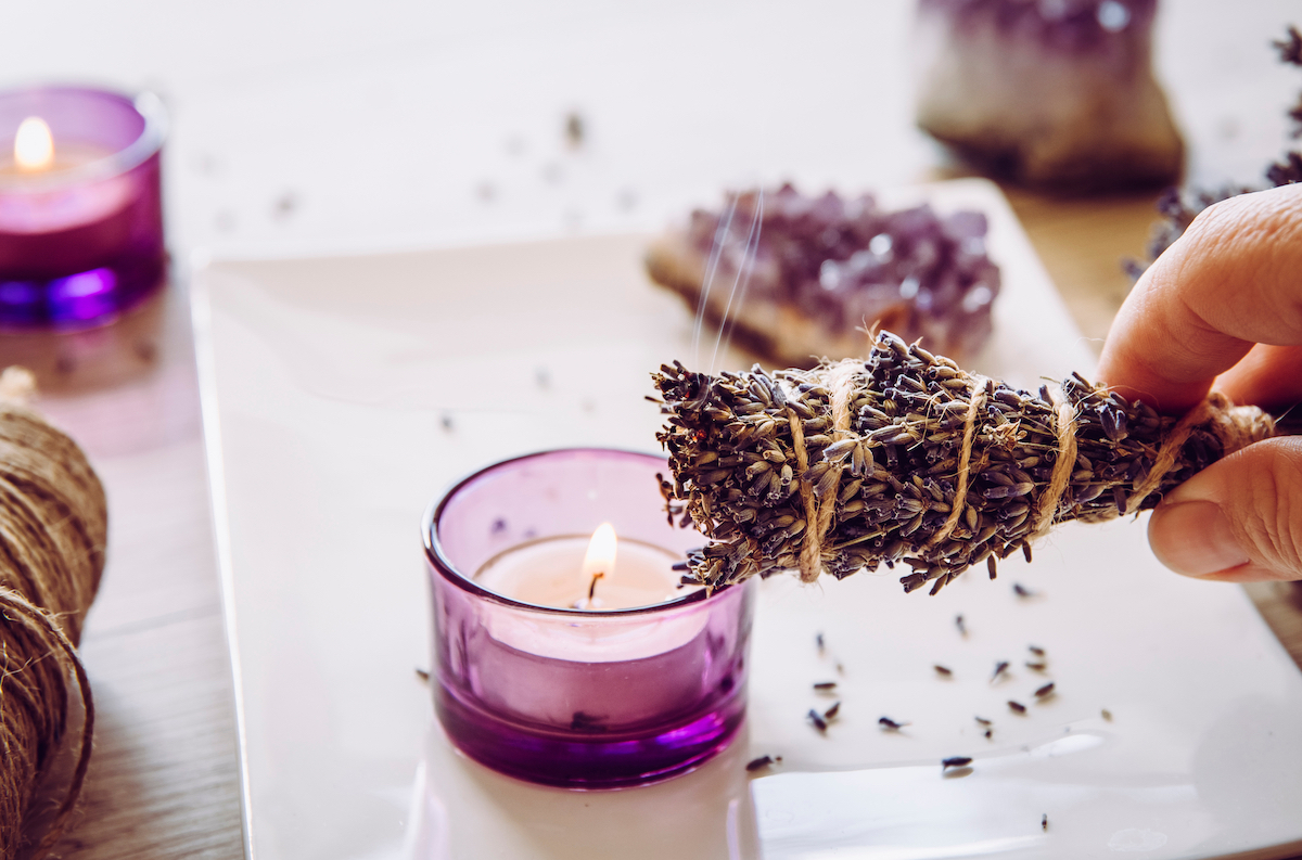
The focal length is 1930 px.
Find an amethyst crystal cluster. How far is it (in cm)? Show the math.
Location: (834, 273)
Opposite edges: (647, 260), (998, 286)
Apparent size = √((998 - 647)² + (286 - 260)²) = 352 px
True size ≈ 7.9 cm
Distance = focal length · true size / apparent size = 1930 · 7.9 / 352 = 43.3 cm
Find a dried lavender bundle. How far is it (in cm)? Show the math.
Location: (909, 462)
Opposite edges: (664, 483), (1268, 431)
Apparent size = √((1268 - 664)² + (483 - 431)²) = 606 px
True size ≈ 9.4 cm
Distance = focal length · true size / apparent size = 1930 · 9.4 / 606 = 29.9 cm
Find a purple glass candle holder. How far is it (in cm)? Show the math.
Location: (577, 655)
Opposite edges: (475, 475), (673, 774)
Apparent size = √((673 - 475)² + (774 - 475)²) = 359 px
True size ≈ 5.9 cm
Distance = focal length · true size / apparent size = 1930 · 5.9 / 359 = 31.7 cm
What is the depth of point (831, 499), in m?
0.294
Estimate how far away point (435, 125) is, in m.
0.557
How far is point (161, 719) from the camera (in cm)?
34.5
